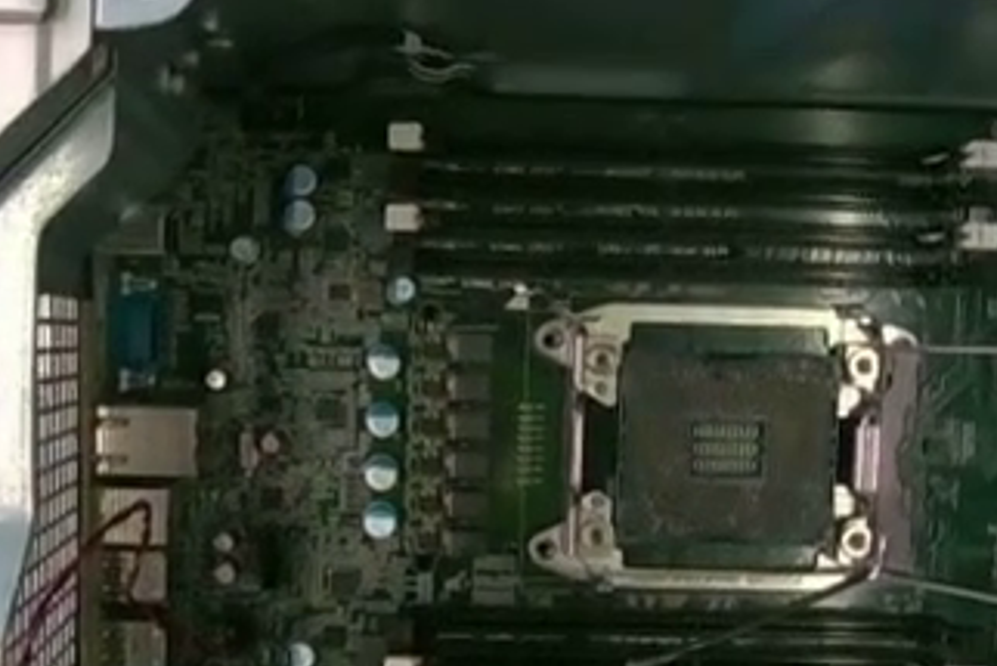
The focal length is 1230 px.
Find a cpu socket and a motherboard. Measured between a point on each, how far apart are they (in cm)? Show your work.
Cpu socket: pixel (726, 419), depth ≈ 32.8 cm
Motherboard: pixel (806, 429), depth ≈ 32.8 cm
Offset in the image plane ≈ 2.2 cm
Depth offset = 32.8 − 32.8 = 0.0 cm
Total distance = √(offset in the image plane² + depth offset²) = √(2.2² + 0.0²) = 2.2 cm
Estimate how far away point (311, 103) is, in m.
0.33
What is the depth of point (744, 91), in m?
0.32
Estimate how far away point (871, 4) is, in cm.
20.5
